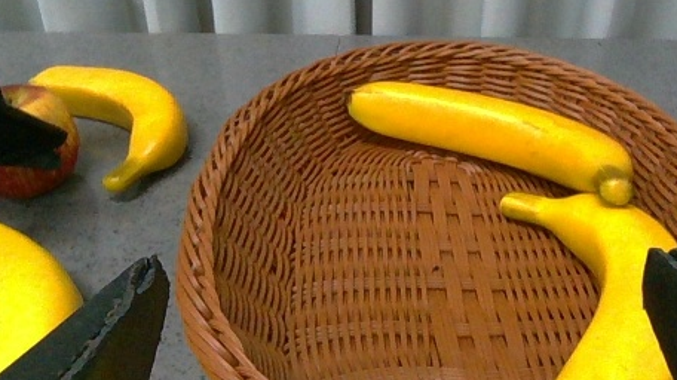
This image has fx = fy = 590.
distance from fingertips to the curved banana @ (544, 143)?

About 27.5 cm

What's the horizontal offset of the apple @ (3, 180) from the tool tip in this view?

21.9 cm to the left

How far away from the fingertips is the wicker basket @ (383, 328)?

About 19.1 cm

Would the hand remain short of the apple @ (3, 180) following a 16 cm forward move along its axis?

Yes

